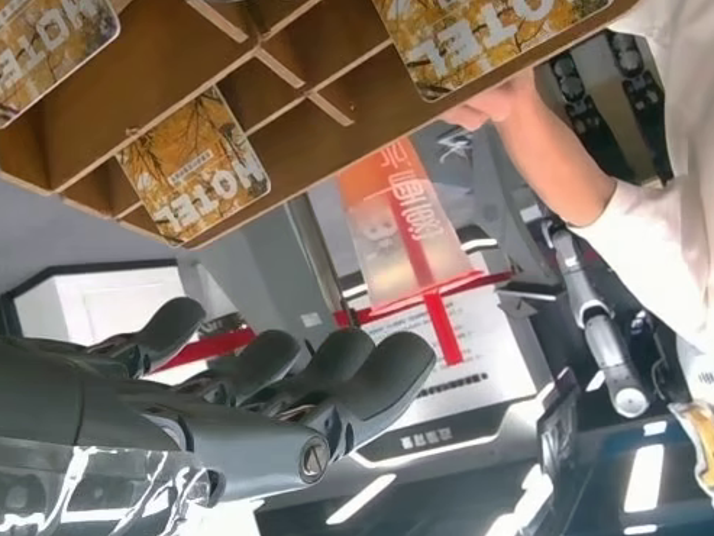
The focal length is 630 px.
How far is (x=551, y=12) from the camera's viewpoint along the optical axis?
0.168 metres

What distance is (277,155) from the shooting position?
23.8cm

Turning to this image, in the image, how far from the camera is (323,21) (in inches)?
7.76

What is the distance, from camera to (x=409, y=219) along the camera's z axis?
48.2 cm

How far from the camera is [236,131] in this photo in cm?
21.3

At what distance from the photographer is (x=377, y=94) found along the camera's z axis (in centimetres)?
21.8

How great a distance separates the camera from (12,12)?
15.7 centimetres

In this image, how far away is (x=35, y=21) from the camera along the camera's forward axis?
0.510ft

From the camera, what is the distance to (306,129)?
0.232m
